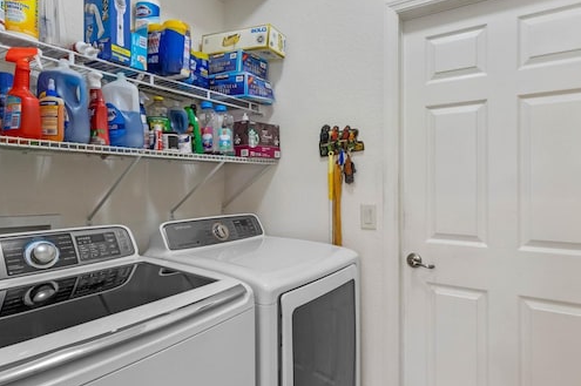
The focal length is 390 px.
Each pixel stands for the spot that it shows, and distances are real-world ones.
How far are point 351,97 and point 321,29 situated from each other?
0.42 meters

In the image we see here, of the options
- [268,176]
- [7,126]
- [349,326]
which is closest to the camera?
[7,126]

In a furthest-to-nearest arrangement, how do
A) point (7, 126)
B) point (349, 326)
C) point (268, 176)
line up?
point (268, 176)
point (349, 326)
point (7, 126)

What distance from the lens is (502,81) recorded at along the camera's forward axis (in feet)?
5.40

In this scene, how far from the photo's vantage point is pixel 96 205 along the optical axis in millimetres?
1708

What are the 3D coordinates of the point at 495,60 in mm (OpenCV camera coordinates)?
(886, -573, 1663)

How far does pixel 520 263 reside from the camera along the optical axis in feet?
5.37

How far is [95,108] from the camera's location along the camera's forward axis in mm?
1324

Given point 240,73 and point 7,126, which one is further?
point 240,73

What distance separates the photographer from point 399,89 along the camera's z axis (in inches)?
73.0

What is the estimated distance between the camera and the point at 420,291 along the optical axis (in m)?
1.87

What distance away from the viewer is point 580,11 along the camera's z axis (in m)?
1.51

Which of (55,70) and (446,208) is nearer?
(55,70)

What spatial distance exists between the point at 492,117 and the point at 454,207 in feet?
1.38

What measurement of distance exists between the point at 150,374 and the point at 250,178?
150cm

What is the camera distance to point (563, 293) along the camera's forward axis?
1561 millimetres

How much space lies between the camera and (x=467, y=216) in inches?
68.5

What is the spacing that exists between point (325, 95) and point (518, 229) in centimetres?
109

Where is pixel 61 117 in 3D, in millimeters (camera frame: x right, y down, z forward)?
(-707, -232, 1189)

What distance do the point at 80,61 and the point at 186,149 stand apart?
0.51 m

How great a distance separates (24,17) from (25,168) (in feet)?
1.88

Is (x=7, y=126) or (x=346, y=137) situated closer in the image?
(x=7, y=126)

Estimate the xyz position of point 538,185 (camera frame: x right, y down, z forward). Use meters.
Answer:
(1.02, -0.03, 1.60)
